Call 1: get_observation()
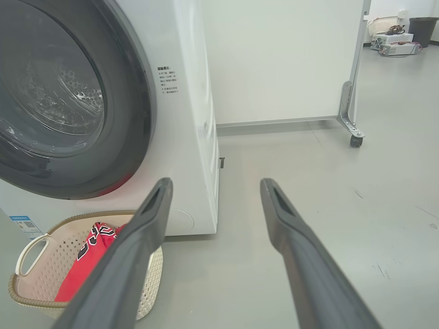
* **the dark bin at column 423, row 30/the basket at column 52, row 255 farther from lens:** dark bin
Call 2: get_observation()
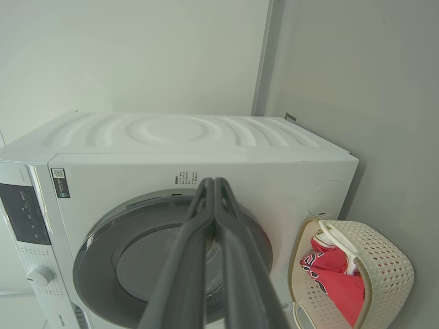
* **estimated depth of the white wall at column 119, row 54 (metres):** 0.88
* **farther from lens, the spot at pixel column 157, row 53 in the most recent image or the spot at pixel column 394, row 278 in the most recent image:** spot at pixel column 157, row 53 in the most recent image
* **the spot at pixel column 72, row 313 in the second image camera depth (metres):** 0.55
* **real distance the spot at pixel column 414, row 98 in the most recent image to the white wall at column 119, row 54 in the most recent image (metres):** 0.94
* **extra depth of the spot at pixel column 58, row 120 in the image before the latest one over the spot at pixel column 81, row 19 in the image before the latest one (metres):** 0.15
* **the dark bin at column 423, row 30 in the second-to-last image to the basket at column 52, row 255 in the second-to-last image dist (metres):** 3.43
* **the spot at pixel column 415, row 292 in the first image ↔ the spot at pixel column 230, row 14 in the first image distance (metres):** 1.00
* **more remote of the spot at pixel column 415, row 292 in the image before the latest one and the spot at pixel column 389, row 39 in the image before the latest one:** spot at pixel column 389, row 39 in the image before the latest one
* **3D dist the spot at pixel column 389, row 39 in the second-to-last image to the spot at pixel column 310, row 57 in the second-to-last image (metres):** 2.15
